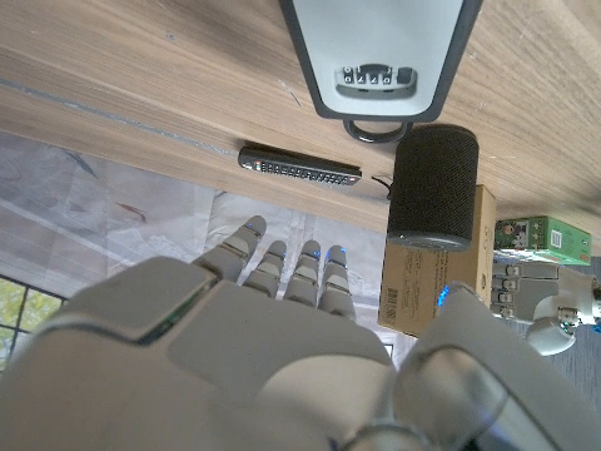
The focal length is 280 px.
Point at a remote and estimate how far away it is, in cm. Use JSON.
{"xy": [263, 158], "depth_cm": 36.4}
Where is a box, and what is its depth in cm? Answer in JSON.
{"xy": [421, 269], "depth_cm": 41.5}
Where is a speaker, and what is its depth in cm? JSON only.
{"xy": [430, 224], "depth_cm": 25.2}
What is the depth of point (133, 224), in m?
0.580
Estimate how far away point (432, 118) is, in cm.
18.3
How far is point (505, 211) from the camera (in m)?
0.479
